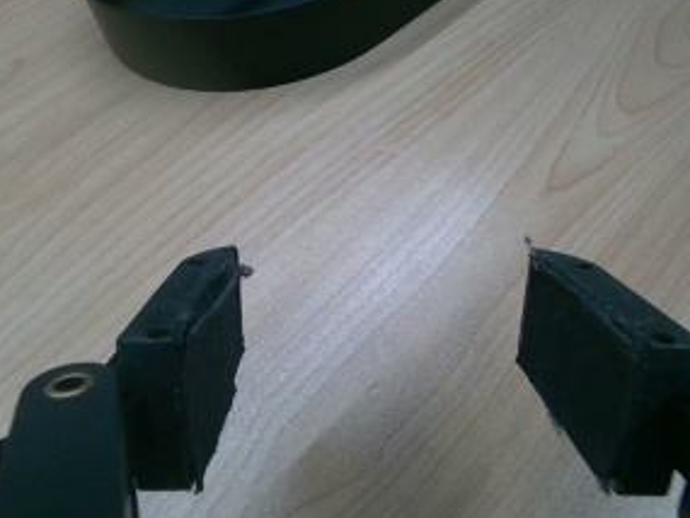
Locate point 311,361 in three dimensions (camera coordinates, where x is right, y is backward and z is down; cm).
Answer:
(-0.9, -13.9, 2.7)

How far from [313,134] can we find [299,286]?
64mm

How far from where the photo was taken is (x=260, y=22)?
0.610ft

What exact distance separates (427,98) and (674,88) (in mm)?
85

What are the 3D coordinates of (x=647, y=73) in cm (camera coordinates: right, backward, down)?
(10.9, -19.0, -6.7)

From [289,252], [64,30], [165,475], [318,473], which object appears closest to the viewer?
[165,475]

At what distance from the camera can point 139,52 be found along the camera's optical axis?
0.678 ft

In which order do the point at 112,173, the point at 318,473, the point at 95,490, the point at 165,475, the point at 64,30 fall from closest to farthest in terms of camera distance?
the point at 95,490 → the point at 165,475 → the point at 318,473 → the point at 112,173 → the point at 64,30

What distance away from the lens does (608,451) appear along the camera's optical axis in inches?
2.93

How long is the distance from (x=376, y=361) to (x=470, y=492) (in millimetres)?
38

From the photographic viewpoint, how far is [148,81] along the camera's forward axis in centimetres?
21.5

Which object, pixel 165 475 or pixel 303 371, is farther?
pixel 303 371

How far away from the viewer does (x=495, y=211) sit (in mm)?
161

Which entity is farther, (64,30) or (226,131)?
(64,30)

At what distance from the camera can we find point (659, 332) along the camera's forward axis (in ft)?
0.231

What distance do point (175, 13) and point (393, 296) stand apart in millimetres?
181

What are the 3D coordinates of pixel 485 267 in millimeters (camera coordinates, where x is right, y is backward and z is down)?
(40, -150, 2)

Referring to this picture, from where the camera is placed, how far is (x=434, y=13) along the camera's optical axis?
0.734 feet

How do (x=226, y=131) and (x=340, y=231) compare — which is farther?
(x=226, y=131)

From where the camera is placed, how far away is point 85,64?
0.227m

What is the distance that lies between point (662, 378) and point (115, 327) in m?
0.135

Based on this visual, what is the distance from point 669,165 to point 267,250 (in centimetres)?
12.8

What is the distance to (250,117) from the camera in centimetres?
19.7
